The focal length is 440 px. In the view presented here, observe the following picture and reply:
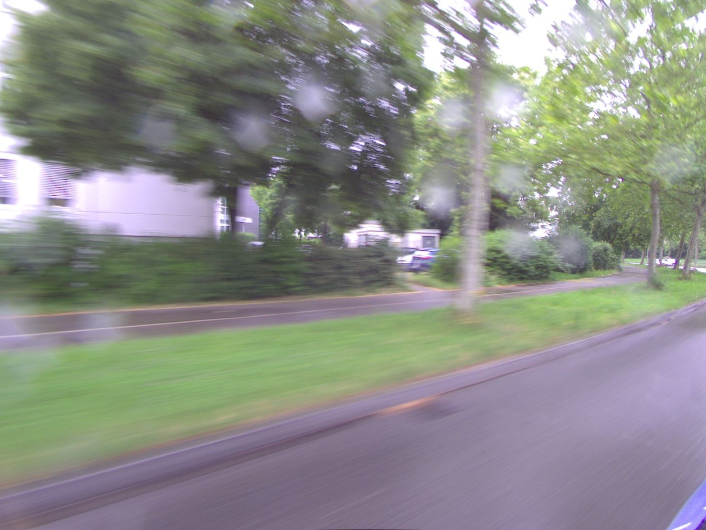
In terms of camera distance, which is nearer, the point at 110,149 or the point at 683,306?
the point at 110,149

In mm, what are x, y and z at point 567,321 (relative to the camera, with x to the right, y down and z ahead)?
(4646, 1175, 9328)

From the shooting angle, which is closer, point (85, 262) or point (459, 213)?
point (85, 262)

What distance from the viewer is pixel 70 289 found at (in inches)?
409

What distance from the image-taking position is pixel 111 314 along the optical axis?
378 inches

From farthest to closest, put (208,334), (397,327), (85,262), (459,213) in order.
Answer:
(459,213)
(85,262)
(397,327)
(208,334)

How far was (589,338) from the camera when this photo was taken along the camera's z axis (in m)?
7.97

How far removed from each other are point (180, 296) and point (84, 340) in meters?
4.68

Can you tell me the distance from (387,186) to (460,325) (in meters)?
9.50

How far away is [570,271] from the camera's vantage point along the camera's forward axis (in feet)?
101

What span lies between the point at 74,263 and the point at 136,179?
1081 centimetres

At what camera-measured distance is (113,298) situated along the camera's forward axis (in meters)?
11.2

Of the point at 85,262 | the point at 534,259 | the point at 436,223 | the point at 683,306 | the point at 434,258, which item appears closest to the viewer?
the point at 85,262

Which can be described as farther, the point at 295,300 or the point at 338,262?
the point at 338,262

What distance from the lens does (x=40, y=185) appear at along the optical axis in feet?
62.5

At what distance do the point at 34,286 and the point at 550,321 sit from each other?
37.0 feet

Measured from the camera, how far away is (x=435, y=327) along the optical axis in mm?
8196

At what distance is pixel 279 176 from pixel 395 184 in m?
6.30

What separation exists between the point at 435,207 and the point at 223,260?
84.8 feet

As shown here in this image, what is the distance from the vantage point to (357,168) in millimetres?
16270

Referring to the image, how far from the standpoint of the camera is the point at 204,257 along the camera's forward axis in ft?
39.9

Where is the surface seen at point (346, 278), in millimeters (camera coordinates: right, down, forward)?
(-215, 475, 16012)

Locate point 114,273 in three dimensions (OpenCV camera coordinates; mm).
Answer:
(-5776, 196, 10895)
